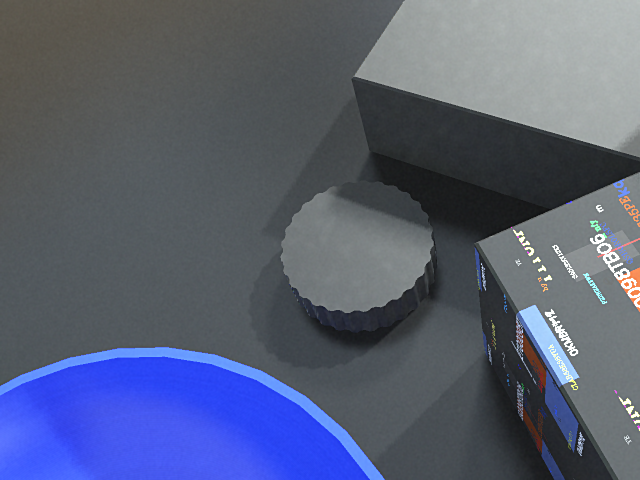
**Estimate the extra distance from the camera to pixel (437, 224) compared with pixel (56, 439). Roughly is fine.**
4cm

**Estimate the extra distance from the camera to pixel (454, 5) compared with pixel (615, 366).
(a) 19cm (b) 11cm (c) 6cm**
(b)

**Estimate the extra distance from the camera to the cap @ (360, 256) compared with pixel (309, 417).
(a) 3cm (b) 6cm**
(b)

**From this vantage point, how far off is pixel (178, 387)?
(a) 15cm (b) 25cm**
(b)

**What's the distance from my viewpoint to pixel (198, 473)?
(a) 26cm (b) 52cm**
(a)

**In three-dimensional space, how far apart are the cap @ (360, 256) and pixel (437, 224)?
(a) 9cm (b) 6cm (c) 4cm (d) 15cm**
(c)

